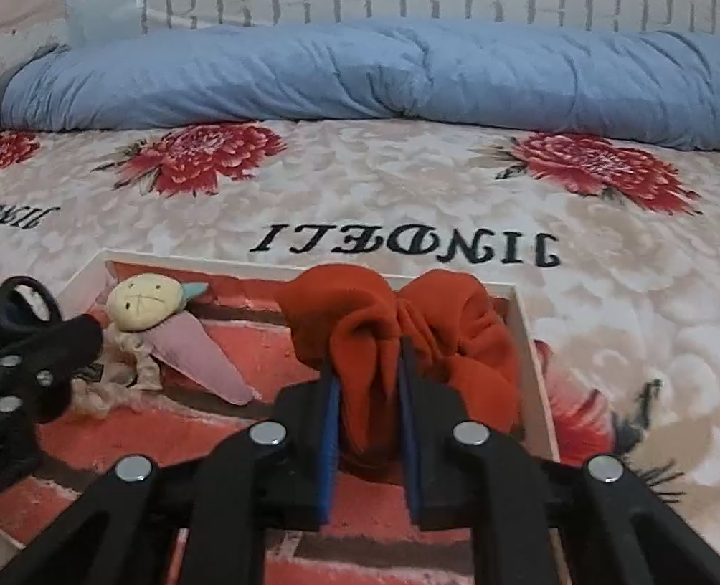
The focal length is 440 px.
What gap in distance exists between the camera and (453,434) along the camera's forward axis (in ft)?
0.258

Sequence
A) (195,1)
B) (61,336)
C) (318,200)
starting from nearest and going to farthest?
(61,336) < (318,200) < (195,1)

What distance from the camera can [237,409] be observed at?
246 millimetres

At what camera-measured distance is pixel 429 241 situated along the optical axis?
0.385m

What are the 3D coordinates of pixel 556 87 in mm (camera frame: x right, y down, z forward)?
(307, -310, 584)

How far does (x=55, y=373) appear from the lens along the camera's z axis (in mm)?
119

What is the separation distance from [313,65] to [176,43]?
1.070 feet

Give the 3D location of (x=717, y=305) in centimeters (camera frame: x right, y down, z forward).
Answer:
(30.3, 2.3, 28.6)

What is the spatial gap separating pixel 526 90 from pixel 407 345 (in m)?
0.627

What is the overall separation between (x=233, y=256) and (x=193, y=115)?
1.429 ft

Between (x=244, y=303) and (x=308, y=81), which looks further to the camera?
(x=308, y=81)

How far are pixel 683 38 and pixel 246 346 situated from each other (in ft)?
3.037

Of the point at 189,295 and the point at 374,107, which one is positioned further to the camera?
the point at 374,107

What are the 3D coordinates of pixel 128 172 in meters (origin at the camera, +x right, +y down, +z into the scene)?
(-0.325, -0.158, 0.541)

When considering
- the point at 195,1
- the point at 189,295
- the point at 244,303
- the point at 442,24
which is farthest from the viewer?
the point at 195,1

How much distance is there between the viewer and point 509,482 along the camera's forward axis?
0.214ft

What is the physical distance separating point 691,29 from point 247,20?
3.953 ft

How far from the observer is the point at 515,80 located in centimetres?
59.6

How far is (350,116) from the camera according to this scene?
2.195 feet

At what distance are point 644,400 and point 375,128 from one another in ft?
1.742

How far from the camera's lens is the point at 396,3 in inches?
35.07

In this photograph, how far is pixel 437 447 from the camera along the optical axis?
78 mm
